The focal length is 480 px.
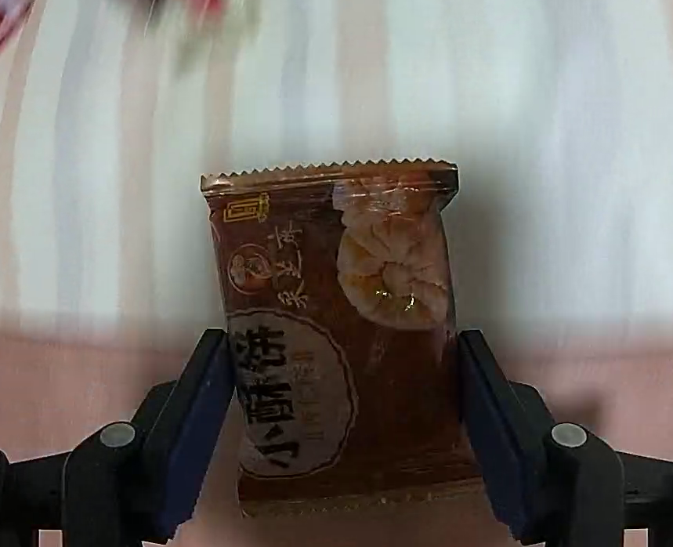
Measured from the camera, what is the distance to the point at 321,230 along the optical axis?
4.32 inches

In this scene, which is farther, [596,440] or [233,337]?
[233,337]

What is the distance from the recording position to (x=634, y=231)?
116 mm

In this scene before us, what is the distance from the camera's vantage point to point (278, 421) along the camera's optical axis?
11.3 centimetres

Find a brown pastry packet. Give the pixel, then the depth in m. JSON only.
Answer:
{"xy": [345, 343], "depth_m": 0.111}

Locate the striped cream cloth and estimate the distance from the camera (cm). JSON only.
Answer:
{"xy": [580, 77], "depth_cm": 11.5}

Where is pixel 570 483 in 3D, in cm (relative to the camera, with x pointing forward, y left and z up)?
(6.7, -3.8, -3.5)

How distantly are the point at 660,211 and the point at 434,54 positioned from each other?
0.261 ft

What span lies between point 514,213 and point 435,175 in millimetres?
30

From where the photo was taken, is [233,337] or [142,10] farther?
[142,10]

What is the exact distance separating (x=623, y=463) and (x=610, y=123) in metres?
0.091

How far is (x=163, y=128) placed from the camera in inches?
5.87

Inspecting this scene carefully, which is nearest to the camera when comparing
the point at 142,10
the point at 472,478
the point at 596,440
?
the point at 596,440

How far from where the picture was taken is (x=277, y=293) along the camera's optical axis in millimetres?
112

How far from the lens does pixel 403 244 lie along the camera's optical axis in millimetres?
109

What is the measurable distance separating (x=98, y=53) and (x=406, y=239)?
5.51 inches

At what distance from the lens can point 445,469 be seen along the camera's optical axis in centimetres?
10.9

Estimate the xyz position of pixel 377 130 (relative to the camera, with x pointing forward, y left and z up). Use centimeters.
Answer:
(13.0, -1.1, 4.0)

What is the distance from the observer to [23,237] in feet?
0.525
